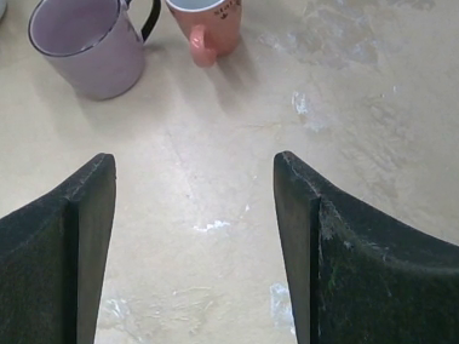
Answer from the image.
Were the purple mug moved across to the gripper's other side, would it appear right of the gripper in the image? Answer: yes
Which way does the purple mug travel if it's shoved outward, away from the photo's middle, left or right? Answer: left
